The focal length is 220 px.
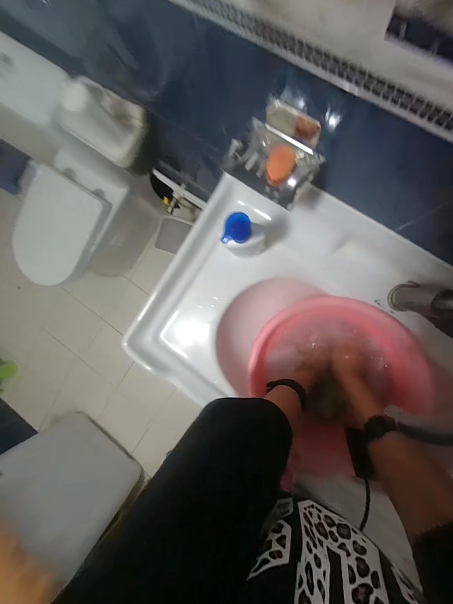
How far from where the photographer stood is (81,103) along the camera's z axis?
41.6cm

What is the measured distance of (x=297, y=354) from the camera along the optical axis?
47.7 centimetres

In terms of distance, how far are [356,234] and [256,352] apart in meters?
0.29

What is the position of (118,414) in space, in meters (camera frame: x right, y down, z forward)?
(-0.667, 0.698, 1.393)

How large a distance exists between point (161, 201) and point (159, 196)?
38 mm

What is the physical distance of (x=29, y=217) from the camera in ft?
3.06

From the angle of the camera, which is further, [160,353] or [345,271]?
[160,353]

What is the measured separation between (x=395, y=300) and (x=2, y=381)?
7.357 feet

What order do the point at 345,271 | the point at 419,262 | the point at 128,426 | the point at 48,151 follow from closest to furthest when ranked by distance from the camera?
the point at 419,262
the point at 345,271
the point at 48,151
the point at 128,426

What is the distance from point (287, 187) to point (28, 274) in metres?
1.14

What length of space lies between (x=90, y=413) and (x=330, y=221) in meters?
1.62

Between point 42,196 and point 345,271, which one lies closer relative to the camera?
point 345,271

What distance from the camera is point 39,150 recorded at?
0.85 m

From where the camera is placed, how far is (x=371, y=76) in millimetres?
184

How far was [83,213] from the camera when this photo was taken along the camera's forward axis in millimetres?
1081

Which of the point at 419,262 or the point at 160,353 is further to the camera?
the point at 160,353

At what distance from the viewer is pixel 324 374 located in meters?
0.47

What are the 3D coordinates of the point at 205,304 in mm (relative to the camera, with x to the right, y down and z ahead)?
(-48, 6, 502)

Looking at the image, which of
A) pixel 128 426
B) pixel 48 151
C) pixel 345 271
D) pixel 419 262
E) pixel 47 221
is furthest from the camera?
pixel 128 426

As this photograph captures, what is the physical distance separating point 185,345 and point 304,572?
1.228ft

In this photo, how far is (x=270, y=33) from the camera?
7.94 inches

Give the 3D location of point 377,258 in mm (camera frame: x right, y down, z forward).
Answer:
(269, -77, 400)

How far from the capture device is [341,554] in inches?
8.66
